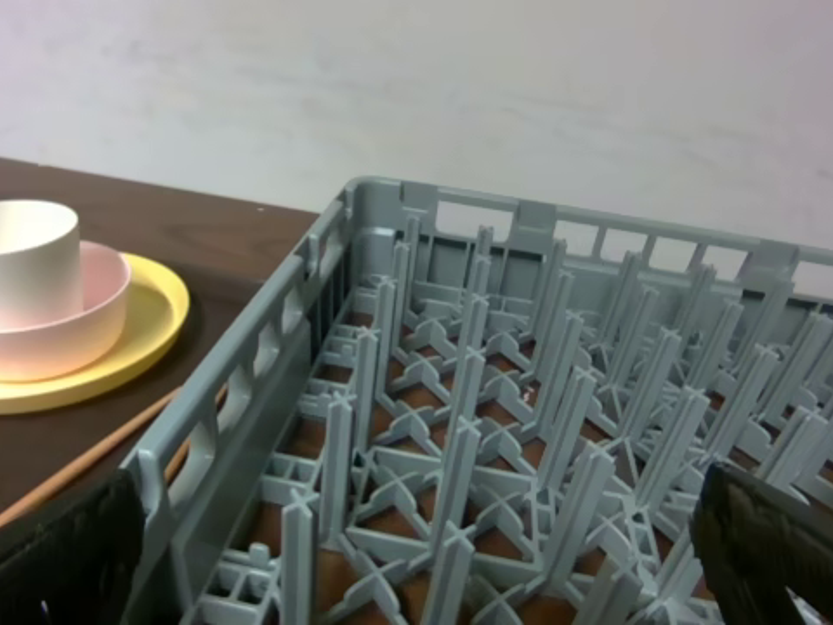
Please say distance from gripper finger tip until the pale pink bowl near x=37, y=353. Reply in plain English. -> Approximately 31.4 centimeters.
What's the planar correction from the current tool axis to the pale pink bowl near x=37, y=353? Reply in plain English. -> Shift 21.6 centimeters left and 8.6 centimeters down.
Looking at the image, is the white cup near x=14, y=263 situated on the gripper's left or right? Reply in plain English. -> Hmm, left.
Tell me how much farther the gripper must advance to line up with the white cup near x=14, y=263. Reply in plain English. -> 21.0 centimeters in the pointing direction.
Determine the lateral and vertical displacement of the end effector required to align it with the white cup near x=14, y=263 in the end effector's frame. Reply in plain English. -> Go 21.2 centimeters left and 3.0 centimeters down.
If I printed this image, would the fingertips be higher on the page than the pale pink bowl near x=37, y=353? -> No.
